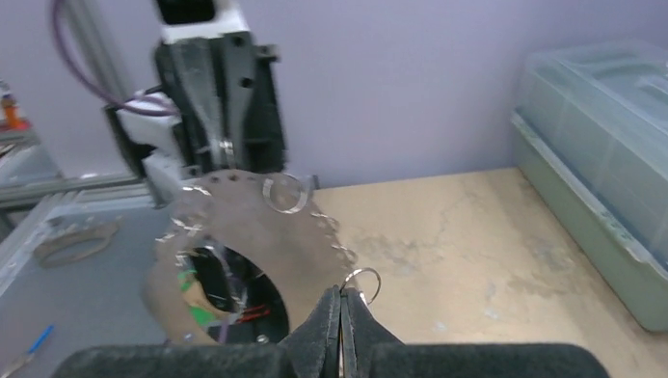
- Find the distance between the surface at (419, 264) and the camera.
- roughly 62.1 centimetres
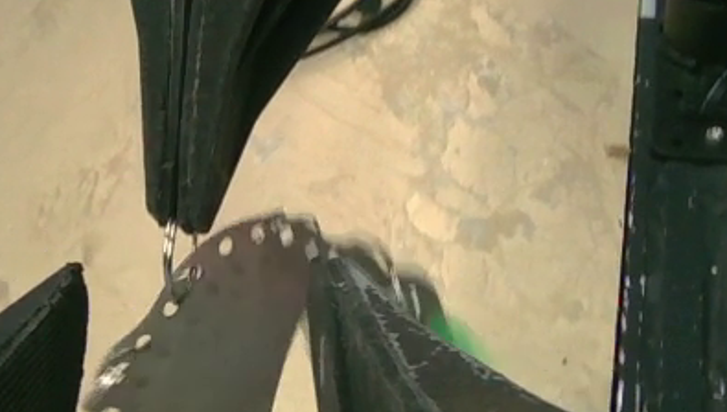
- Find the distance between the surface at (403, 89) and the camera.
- roughly 59.9 centimetres
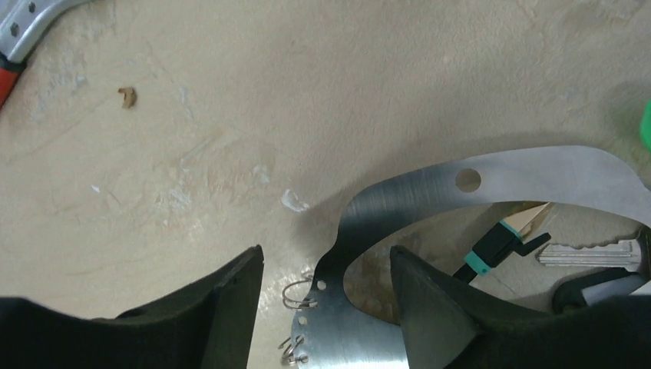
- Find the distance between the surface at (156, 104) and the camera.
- roughly 19.0 centimetres
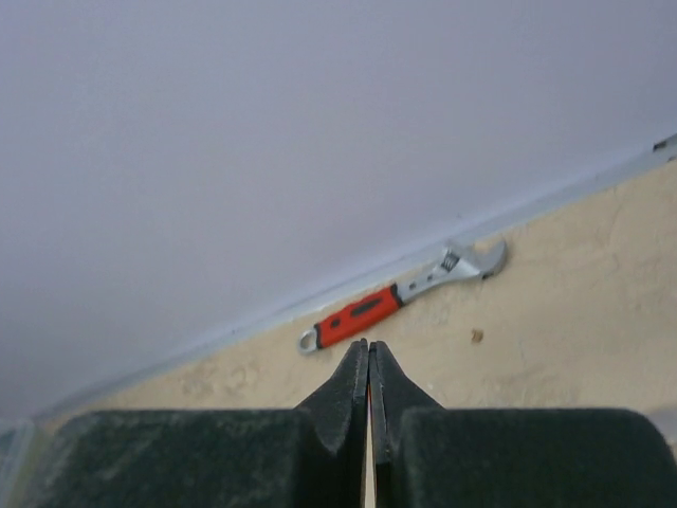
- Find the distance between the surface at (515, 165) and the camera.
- roughly 46.4 centimetres
